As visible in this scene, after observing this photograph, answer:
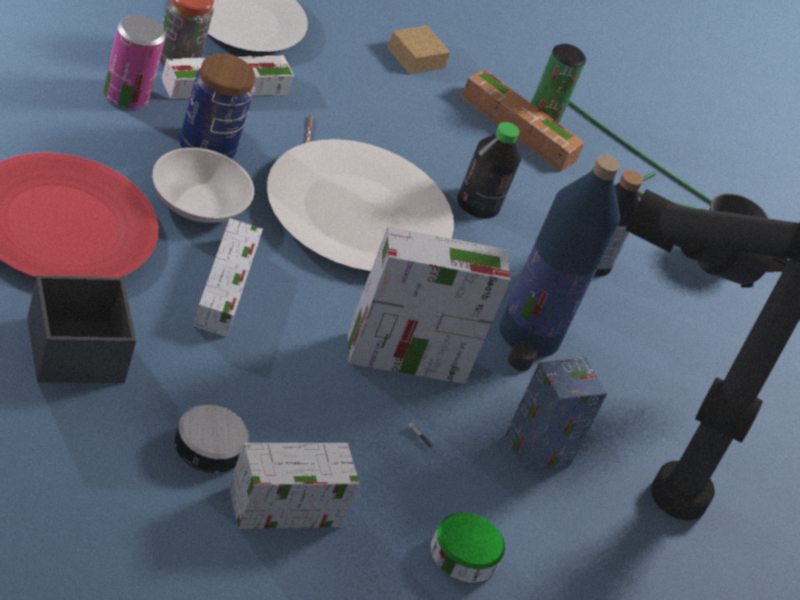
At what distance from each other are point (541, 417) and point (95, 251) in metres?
0.615

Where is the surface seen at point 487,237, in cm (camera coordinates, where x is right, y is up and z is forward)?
(12.4, 8.8, 286.0)

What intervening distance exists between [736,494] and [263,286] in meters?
0.674

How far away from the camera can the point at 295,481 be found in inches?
91.45

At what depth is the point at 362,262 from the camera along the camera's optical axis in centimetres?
272.4

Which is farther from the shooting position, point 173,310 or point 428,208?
point 428,208

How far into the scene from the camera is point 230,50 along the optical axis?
300.3 centimetres

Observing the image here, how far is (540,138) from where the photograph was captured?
3.013 m

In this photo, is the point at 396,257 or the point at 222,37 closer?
the point at 396,257

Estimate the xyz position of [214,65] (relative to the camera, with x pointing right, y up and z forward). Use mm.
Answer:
(-251, 317, 2736)

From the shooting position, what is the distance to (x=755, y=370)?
242.9cm

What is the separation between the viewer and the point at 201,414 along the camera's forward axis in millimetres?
2419

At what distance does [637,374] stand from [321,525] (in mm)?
569

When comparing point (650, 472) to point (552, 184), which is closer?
point (650, 472)

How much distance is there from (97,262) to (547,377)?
1.959 ft

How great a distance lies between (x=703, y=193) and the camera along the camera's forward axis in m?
3.078

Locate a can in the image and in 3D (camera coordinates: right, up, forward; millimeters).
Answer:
[467, 547], at (80, -292, 2386)

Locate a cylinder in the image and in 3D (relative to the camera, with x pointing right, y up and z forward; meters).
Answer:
[522, 356], at (0.162, -0.075, 2.668)

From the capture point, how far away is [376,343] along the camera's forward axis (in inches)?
101.44
